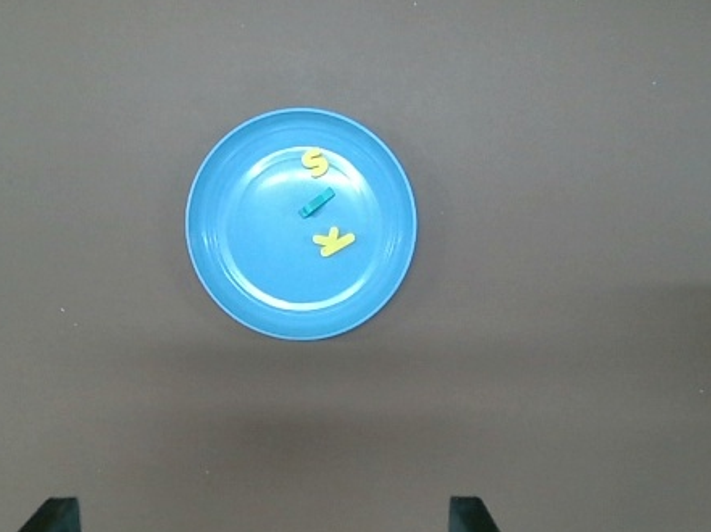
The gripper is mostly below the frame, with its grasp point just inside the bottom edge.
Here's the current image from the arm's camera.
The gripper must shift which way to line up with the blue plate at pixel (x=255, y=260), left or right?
left

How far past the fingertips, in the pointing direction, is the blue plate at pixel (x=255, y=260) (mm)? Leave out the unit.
396

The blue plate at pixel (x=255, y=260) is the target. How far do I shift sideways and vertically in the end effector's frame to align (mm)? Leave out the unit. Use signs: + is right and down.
[-35, -41]

